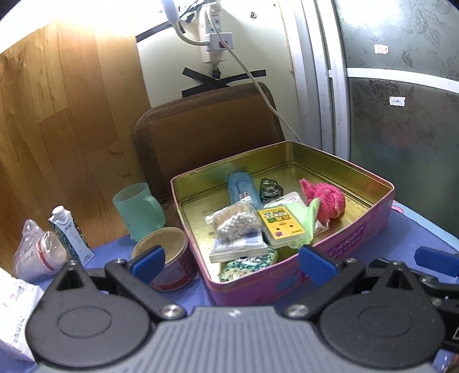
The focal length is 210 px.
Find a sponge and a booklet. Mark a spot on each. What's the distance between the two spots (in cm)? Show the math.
Sponge: pixel (246, 265), depth: about 25.6 cm
Booklet: pixel (237, 250), depth: about 26.9 cm
Gap in the image plane: about 2.0 cm
Depth gap = 26.9 - 25.6 = 1.3 cm
Total distance = sqrt(gap in the image plane^2 + depth gap^2) = sqrt(2.0^2 + 1.3^2) = 2.4 cm
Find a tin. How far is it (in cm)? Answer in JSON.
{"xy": [287, 282], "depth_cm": 21.7}
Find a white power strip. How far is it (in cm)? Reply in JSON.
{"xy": [206, 56], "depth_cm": 38.9}
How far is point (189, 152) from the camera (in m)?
0.459
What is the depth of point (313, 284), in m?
0.234
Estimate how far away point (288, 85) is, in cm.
54.3
